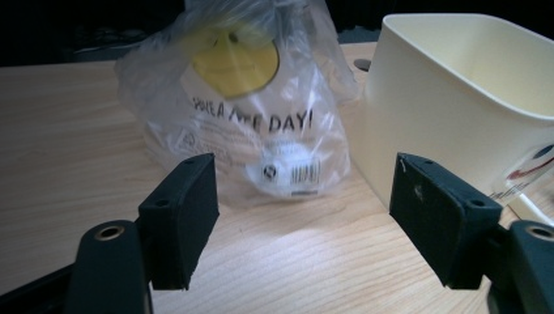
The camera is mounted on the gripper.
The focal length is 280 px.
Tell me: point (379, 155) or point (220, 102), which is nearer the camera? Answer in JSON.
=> {"estimate": "point (220, 102)"}
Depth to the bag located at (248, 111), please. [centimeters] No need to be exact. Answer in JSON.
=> {"estimate_cm": 23}
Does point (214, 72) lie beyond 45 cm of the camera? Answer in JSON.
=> {"estimate": false}
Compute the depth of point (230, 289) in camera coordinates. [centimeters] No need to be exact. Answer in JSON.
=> {"estimate_cm": 21}
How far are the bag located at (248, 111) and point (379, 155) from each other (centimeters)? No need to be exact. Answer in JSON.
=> {"estimate_cm": 14}
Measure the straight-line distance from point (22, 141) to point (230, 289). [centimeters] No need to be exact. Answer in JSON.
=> {"estimate_cm": 26}
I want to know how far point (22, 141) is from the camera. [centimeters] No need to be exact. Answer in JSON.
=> {"estimate_cm": 28}
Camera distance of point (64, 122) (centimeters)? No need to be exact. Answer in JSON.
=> {"estimate_cm": 31}
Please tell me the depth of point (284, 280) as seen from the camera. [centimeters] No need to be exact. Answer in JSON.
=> {"estimate_cm": 22}
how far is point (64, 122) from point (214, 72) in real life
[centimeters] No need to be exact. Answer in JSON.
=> {"estimate_cm": 20}
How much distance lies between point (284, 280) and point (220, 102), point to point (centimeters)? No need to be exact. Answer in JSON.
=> {"estimate_cm": 15}
